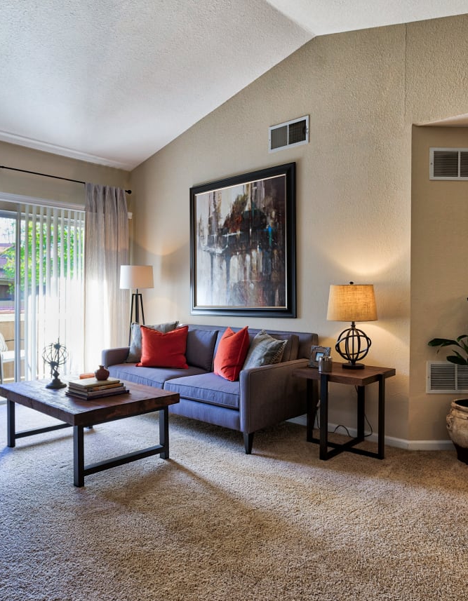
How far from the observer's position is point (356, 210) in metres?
3.81

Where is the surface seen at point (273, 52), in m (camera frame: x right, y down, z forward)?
(0.35, -2.21, 4.11)

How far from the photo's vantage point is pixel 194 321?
17.0ft

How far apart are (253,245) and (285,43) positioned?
179 centimetres

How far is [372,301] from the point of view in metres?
3.40

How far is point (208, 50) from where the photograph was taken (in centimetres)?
392

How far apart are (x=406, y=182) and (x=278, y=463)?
2294mm

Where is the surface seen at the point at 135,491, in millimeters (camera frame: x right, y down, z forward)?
(-576, 1119, 2675)

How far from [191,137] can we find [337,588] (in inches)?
182

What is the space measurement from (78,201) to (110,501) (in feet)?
12.8

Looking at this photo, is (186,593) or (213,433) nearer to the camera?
(186,593)

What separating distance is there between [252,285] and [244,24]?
2221 mm

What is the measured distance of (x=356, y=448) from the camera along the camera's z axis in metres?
3.45

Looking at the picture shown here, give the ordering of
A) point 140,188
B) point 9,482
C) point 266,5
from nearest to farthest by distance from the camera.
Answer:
1. point 9,482
2. point 266,5
3. point 140,188

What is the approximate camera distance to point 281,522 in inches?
91.2

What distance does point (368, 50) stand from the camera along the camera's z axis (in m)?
3.68

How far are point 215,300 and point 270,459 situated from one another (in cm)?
209

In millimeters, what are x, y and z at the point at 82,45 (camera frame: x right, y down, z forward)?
(-1205, -2030, 3650)

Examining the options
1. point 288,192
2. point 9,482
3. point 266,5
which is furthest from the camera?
point 288,192

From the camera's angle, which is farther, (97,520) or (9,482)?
(9,482)

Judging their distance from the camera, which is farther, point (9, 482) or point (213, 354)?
point (213, 354)

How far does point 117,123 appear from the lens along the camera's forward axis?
16.0ft

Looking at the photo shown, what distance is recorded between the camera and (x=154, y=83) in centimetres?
427
